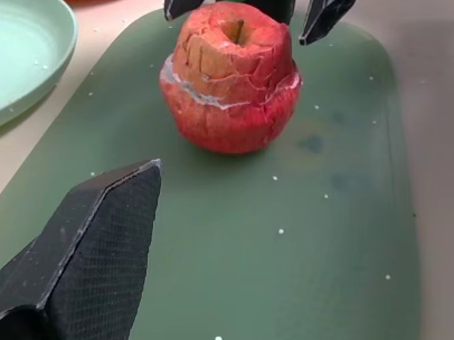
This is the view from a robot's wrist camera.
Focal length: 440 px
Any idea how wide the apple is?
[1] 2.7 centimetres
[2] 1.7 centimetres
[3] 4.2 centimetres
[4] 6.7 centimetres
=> [4]
